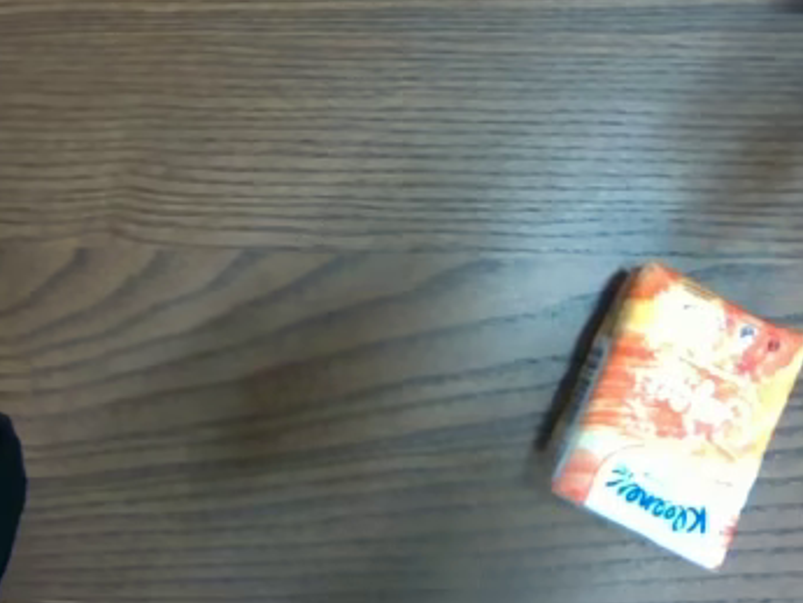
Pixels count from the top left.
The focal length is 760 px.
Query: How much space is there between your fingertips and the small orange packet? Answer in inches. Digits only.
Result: 6.0
